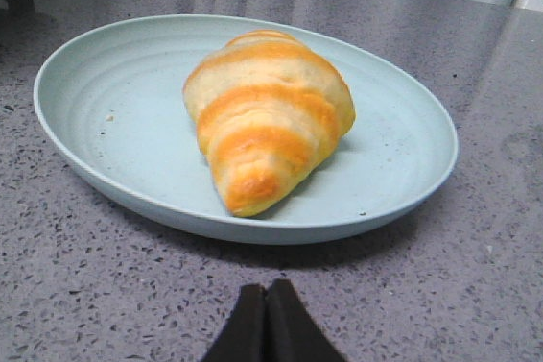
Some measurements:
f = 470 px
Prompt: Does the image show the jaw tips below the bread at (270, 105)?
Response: yes

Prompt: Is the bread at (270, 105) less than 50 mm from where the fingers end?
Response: no

